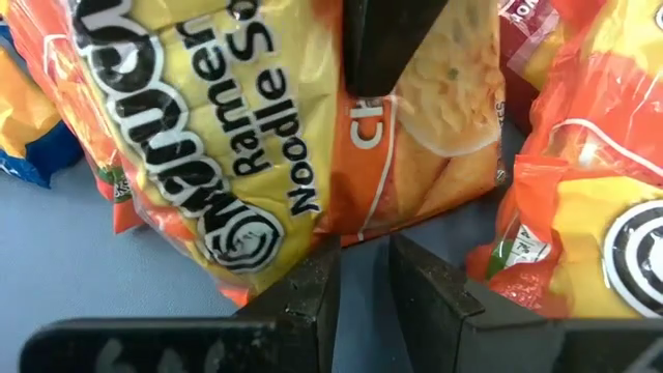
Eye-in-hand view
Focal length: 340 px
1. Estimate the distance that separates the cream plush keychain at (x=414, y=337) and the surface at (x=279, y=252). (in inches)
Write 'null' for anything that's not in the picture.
null
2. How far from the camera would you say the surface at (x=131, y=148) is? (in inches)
2.6 inches
